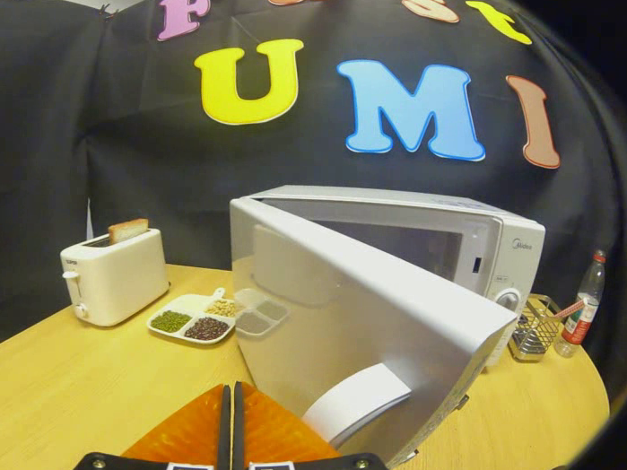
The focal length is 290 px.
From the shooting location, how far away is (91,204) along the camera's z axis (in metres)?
0.757

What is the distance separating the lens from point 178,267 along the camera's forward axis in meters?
0.740

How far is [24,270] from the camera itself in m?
0.508

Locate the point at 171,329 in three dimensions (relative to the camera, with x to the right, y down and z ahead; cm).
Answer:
(-22.4, 17.4, 41.0)

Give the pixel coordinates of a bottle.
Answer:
[578, 329]

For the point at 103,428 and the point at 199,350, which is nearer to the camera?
the point at 103,428

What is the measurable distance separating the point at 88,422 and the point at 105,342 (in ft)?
0.638

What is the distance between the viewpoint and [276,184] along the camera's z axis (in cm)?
72.2

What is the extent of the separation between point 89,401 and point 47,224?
0.680 metres

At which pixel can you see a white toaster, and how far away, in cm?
(114,276), 40.0 cm

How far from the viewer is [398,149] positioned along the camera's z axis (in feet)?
2.160

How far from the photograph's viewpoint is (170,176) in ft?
2.417

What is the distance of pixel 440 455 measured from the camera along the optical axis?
0.197 metres

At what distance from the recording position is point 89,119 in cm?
69.3

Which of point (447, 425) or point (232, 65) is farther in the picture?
point (232, 65)

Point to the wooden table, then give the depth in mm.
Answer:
[75,385], 238 mm

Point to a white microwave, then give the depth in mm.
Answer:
[488,246], 308 mm

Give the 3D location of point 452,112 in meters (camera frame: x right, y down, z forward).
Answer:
(0.362, -0.346, 0.603)

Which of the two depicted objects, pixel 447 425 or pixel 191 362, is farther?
pixel 191 362

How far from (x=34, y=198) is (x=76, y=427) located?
0.742 m

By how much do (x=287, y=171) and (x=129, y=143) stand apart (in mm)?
490

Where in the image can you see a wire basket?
[535,329]
